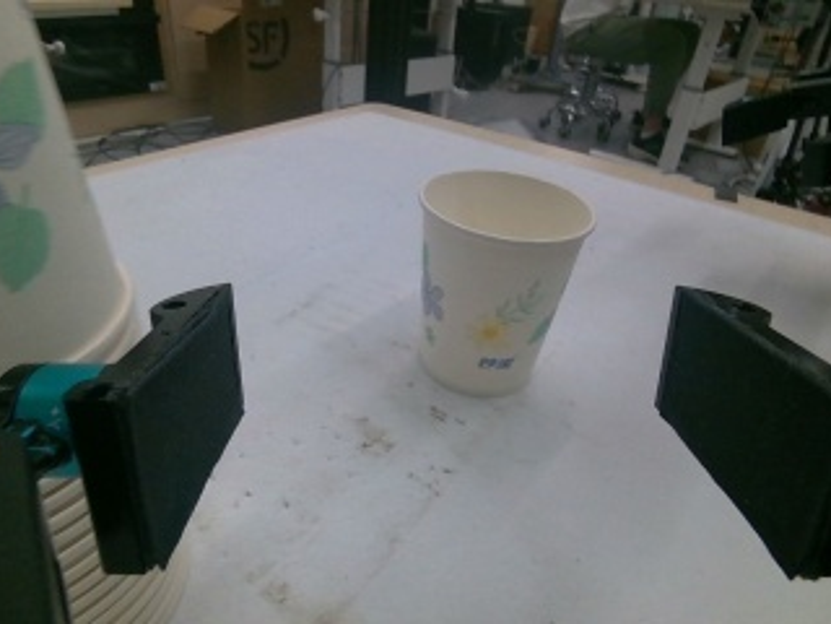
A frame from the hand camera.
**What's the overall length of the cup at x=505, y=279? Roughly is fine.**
About 4in

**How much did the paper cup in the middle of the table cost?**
Can't tell from the photo.

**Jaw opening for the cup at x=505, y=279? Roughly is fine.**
About 2in

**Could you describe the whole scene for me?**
A pale paper cup decorated with flowers and leaves sits on a white, slightly dirty table, framed by two black gripper jaws. At the left edge is a stack of similar cups, partly cut off. Beyond the table are a cardboard box, a wheeled chair base and someone's leg in green trousers.

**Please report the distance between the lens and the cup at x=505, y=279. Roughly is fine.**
About 8in

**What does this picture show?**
A paper cup with a floral print stands on a white tabletop between two black gripper jaws, with a cluttered room behind it.

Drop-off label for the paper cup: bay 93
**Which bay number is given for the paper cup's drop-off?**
The label gives bay 93.

